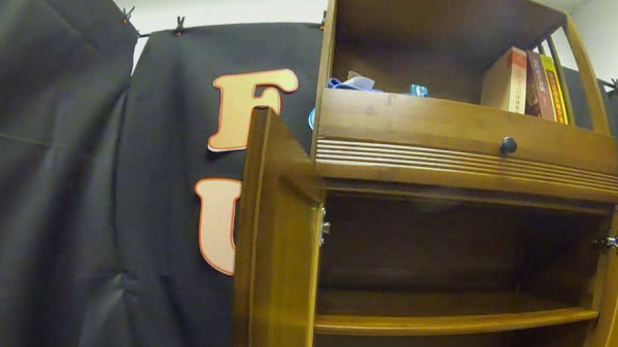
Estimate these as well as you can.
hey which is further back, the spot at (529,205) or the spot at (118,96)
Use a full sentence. Comparing the spot at (529,205) with the spot at (118,96), the object at greater depth is the spot at (118,96).
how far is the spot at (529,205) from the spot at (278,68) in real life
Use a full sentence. The real-world distance between the spot at (278,68) and the spot at (529,205) is approximately 38 inches.
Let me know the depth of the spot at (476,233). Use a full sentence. Measured from the camera, the spot at (476,233) is 32 inches away.
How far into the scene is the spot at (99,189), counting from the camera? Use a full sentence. Looking through the camera, the spot at (99,189) is about 33 inches away.
